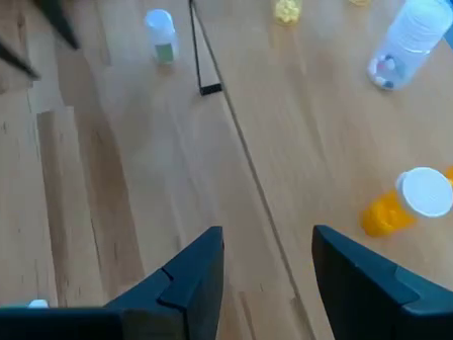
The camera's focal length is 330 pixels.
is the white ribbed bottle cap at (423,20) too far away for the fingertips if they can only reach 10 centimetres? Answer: Yep.
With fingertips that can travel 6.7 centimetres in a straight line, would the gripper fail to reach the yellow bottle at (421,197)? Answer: Yep.
